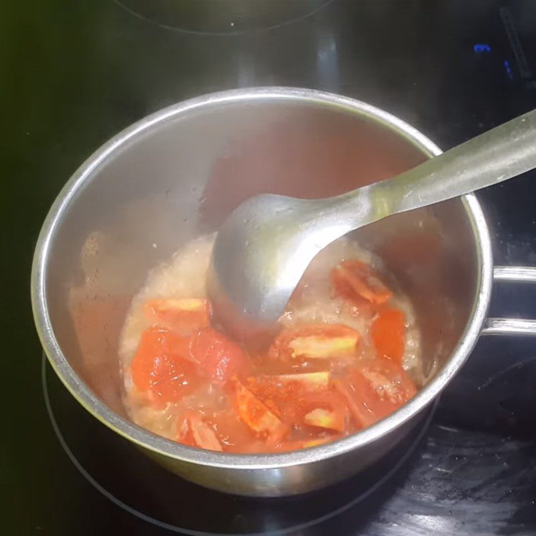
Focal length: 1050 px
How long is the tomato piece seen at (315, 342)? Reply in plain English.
The real-world length of the tomato piece seen at (315, 342) comes to approximately 3.9cm.

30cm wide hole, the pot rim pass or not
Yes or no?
Yes

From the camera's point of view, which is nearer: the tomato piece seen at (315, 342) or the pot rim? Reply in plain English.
The tomato piece seen at (315, 342) and the pot rim differ in depth, and the closer of them is the pot rim.

